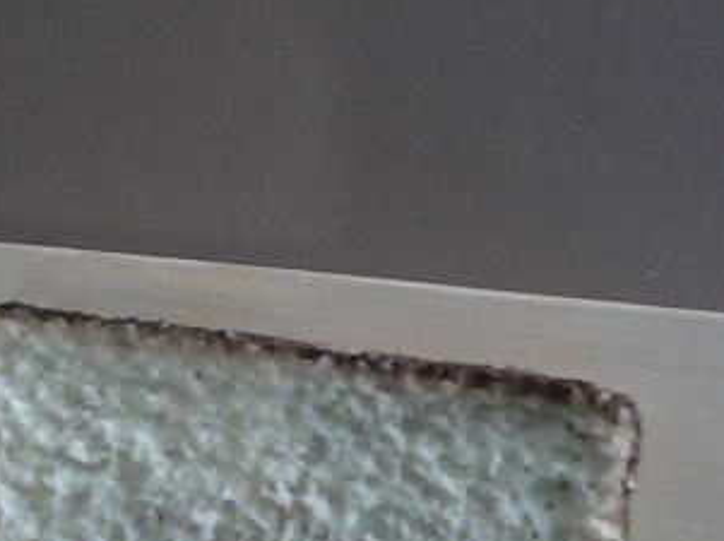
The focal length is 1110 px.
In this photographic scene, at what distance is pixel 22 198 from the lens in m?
0.220

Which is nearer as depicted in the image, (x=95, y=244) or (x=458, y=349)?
(x=458, y=349)

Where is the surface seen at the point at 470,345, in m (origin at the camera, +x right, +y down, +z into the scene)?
(0.019, 0.013, 0.193)

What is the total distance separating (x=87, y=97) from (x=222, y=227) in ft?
0.127

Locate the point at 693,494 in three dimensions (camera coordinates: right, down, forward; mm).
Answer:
(55, 37, 181)

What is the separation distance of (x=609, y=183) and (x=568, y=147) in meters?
0.010

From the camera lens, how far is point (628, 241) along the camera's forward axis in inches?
7.89

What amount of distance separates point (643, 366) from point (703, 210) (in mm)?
32

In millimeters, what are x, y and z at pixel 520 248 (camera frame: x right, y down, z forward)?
(29, -4, 203)

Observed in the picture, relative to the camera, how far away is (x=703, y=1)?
20.8 centimetres

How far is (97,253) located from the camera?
207 millimetres

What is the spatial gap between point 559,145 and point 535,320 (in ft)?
0.115

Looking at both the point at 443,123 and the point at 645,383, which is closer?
the point at 645,383

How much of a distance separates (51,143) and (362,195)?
63mm

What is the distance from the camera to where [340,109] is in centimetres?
21.4

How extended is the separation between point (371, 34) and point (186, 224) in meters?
0.051

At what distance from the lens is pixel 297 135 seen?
8.43 inches

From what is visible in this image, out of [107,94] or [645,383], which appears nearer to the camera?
[645,383]

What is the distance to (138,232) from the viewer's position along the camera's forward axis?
0.705 ft

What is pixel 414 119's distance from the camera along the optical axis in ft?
0.694

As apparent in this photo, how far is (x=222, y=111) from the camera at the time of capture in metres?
0.218
